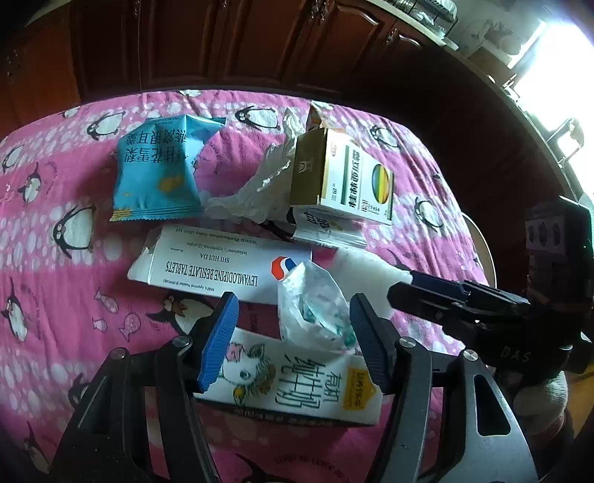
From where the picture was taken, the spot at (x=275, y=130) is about 23.8 centimetres away.
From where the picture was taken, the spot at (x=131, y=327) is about 12.1 centimetres away.
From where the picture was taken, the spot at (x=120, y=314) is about 12.2 centimetres away.
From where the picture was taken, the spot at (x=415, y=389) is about 5.0 centimetres away.
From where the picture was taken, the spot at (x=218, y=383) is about 9.7 centimetres away.
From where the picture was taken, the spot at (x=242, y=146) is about 21.4 centimetres away.
